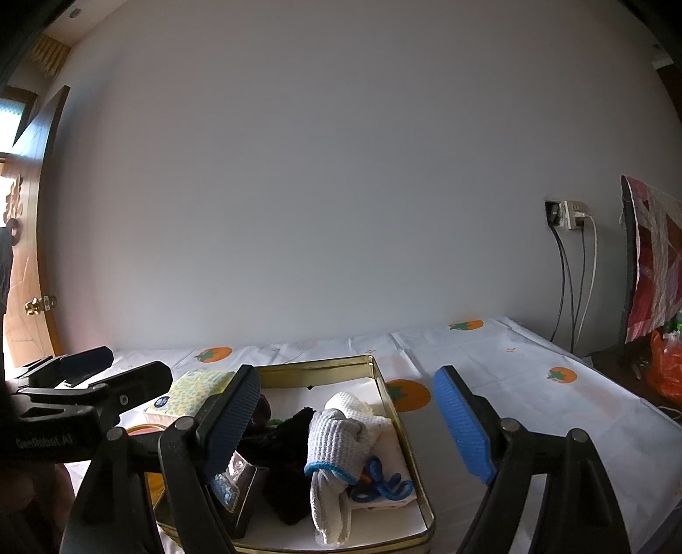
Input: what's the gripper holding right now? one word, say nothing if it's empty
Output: nothing
Input: For this image, determine the depth of pixel (226, 442). Measure in inches. Digits only.
Output: 2.8
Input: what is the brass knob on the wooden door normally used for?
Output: opening and closing the door
Input: As seen in the photo, which lies farther from the camera: pixel (488, 153) or the folded white cloth at (377, 425)?
Output: pixel (488, 153)
Input: Taking the spot at (339, 442) as the reference, how far behind it is the worktop at (540, 388) in depth (inches)? Digits only.
Output: 4.1
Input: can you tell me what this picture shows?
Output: an open gripper with blue pads is in front of a metal-rimmed tray of knitted and cloth items on a white tablecloth with orange fruit prints, with a plain wall behind and a wooden door to the left.
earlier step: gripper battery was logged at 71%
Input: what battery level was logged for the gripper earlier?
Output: 71%
